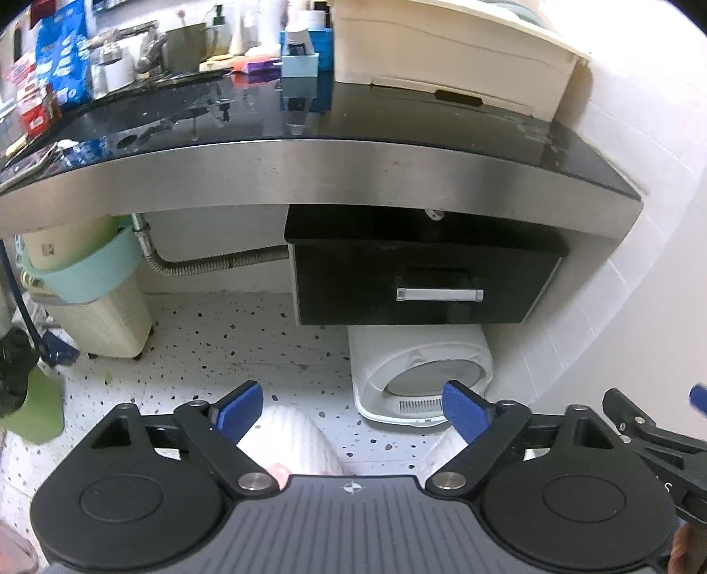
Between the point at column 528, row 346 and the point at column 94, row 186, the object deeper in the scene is the point at column 528, row 346.
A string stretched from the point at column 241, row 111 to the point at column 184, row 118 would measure 7 cm.
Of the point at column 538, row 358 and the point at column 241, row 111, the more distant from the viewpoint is the point at column 538, row 358.
